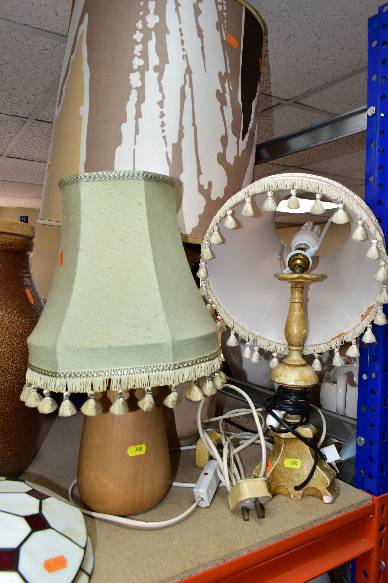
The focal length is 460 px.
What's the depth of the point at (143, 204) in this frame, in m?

Around 0.603 m.

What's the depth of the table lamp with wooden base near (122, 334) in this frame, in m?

Around 0.552 m.

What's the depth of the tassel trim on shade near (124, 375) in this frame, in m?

Around 0.549 m.

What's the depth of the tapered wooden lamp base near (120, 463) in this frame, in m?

Around 0.672 m.

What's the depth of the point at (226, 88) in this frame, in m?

Around 0.797 m.

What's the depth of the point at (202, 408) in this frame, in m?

Around 0.909 m.

